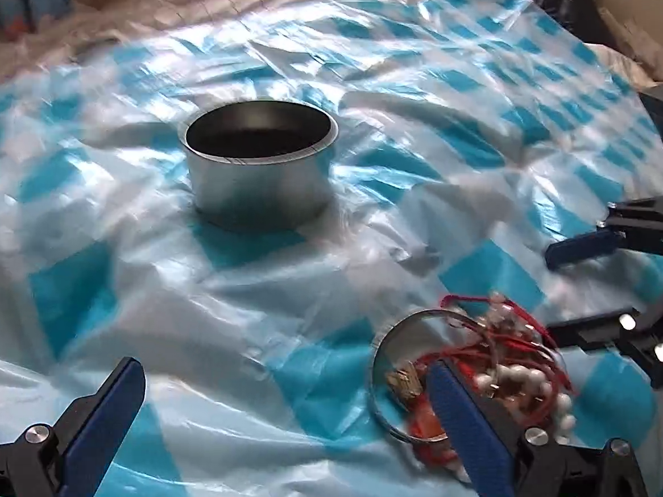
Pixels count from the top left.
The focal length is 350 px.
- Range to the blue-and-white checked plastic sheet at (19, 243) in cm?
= 17
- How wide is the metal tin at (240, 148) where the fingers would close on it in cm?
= 8
